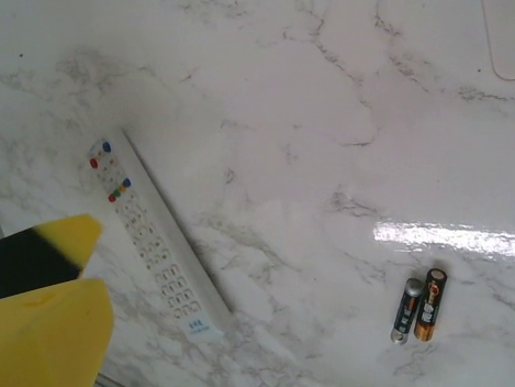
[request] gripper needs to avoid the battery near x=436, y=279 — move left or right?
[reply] left
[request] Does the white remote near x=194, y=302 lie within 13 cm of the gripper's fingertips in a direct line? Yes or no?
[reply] no
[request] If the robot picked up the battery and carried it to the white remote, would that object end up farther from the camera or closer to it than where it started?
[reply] farther
